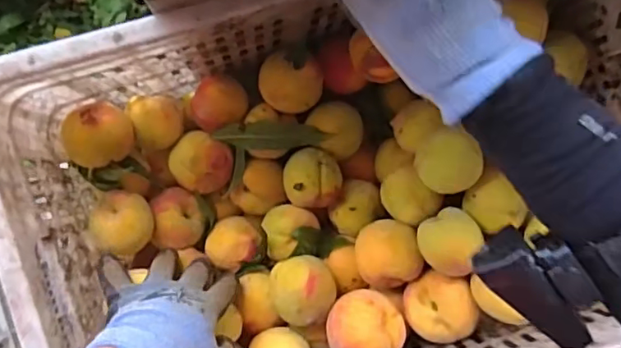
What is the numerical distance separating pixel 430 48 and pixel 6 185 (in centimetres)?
33.0

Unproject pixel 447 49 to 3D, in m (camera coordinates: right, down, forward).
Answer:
(0.065, -0.059, 0.260)

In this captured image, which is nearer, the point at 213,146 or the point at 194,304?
the point at 194,304

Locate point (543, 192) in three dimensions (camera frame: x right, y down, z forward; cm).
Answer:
(11.8, 0.9, 28.0)

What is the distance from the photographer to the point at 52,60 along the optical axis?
400mm

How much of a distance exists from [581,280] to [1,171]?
39.4 cm

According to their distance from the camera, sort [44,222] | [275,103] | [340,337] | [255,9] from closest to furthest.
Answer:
[255,9] < [44,222] < [340,337] < [275,103]

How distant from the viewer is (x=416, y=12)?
0.251 meters

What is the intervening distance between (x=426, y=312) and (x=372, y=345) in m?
0.063

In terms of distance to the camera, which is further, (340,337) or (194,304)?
(340,337)

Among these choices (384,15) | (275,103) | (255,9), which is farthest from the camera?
(275,103)

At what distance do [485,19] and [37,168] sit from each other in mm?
393

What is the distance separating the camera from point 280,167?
1.953 feet

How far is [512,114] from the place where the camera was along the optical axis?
0.878 ft

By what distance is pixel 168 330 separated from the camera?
402mm

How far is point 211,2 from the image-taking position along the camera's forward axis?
40.2cm

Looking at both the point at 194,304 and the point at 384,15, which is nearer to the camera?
the point at 384,15

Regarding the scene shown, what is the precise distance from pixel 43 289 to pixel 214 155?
21.3 centimetres

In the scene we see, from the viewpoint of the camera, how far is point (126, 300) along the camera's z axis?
17.59 inches

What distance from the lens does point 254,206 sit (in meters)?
0.593

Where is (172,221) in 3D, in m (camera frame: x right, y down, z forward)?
(-0.142, 0.049, 0.570)

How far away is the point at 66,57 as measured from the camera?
0.401m

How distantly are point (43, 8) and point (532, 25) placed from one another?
3.899 feet
